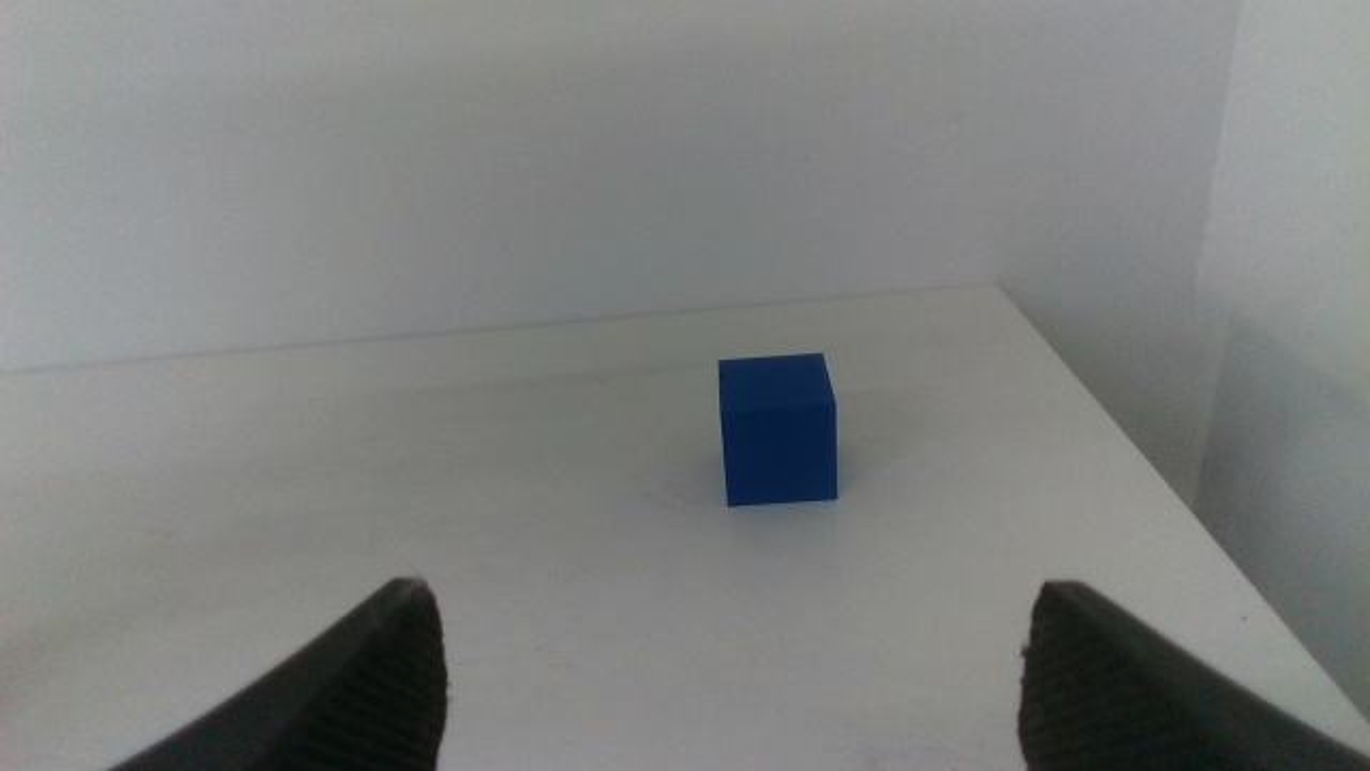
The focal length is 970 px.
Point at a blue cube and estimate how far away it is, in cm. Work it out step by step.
Position in the image: (778, 405)
Edge pixels: (774, 358), (784, 501)
Apparent size = √((784 - 774)² + (501 - 358)²) = 143 px
Actual size ≈ 6.9 cm
Depth = focal length × actual size / apparent size = 970 × 6.9 / 143 = 46.8 cm
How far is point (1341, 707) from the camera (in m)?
0.313
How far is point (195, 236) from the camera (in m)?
0.642
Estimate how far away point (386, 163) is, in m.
0.623
